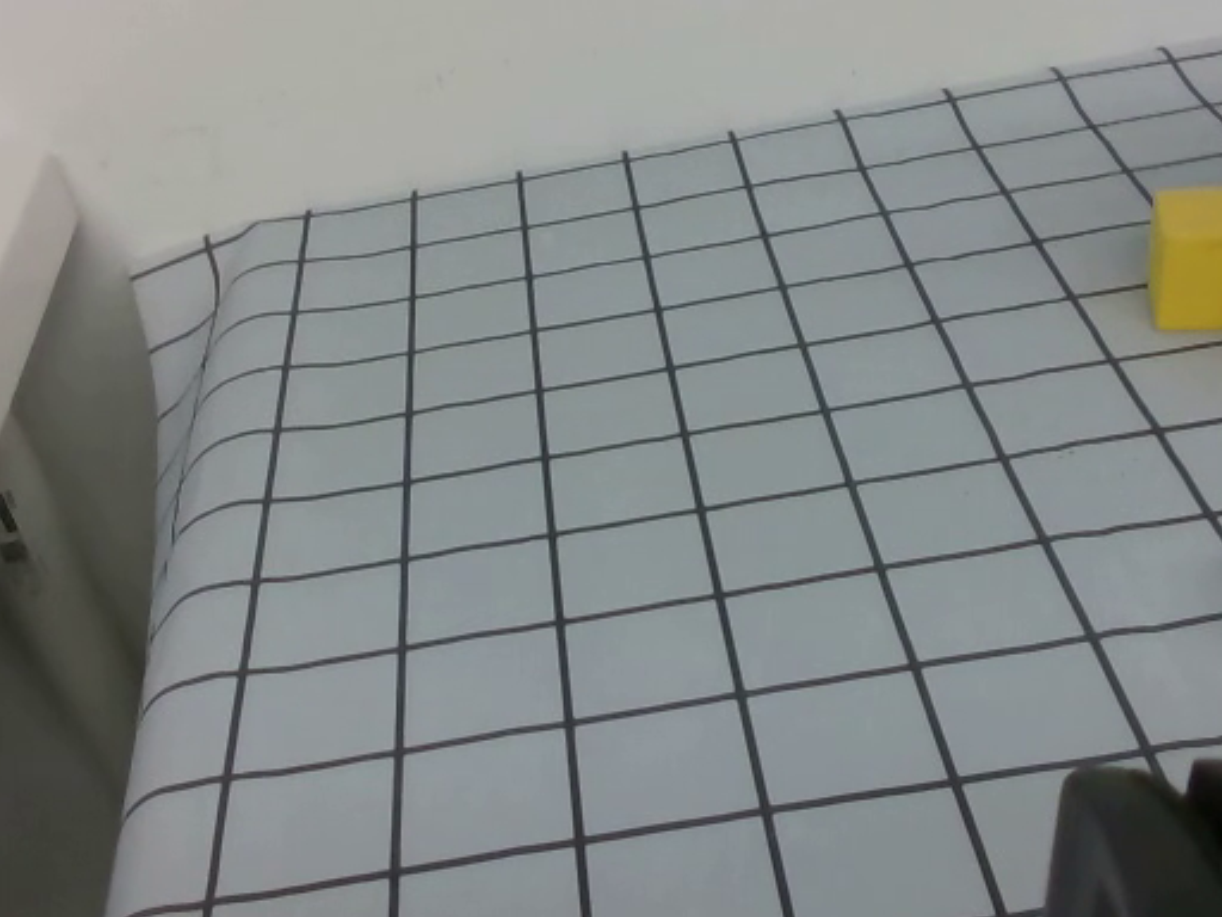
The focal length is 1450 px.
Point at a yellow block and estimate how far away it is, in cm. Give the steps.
Position in the image: (1213, 235)
Edge pixels: (1214, 189), (1214, 328)
Apparent span = 328 - 189 = 139 px
Real span ≈ 5.1 cm
Depth = focal length · real span / apparent span = 1450 · 5.1 / 139 = 53.2 cm
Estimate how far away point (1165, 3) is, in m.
0.712
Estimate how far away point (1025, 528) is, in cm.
46.9
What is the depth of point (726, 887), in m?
0.381
